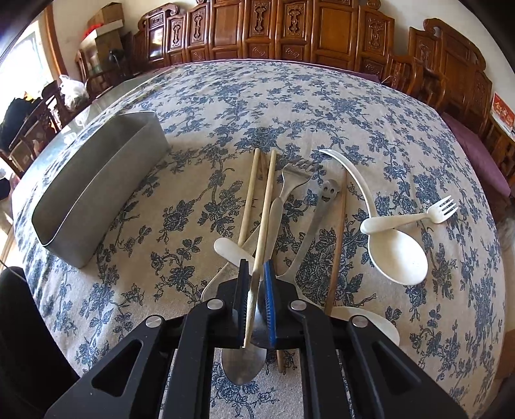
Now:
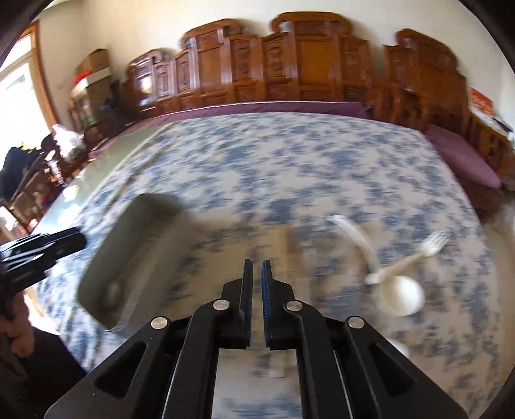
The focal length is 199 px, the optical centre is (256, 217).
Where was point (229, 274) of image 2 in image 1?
[183, 195]
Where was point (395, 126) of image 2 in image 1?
[410, 97]
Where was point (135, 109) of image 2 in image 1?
[143, 60]
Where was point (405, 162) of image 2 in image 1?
[416, 126]
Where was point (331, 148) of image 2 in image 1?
[334, 95]
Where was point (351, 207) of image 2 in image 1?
[346, 147]
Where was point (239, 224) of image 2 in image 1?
[212, 147]
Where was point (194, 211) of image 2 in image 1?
[170, 135]
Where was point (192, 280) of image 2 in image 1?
[143, 200]
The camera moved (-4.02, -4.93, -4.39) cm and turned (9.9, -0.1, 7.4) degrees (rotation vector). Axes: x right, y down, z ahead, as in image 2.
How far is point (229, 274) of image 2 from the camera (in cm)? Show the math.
In image 1: (183, 195)
Lens distortion: small
With the camera's turn undone = (183, 195) rotated by (-9.9, 0.1, -7.4) degrees = (183, 239)
Disparity in x = 183 - 229 = -46 px
Pixels from centre = 183 - 256 = -73 px
Depth = (focal length * move right - pixels from centre * move ahead) / disparity = (199 * (-4.02) - (-73) * (-4.39)) / (-46) = (-799.98 - 320.47) / (-46) = -1120.45 / (-46) = 24.4 cm
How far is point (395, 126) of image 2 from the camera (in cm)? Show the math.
In image 1: (410, 97)
Lens distortion: too large to triangulate
Depth by eye ~ 48.6 cm
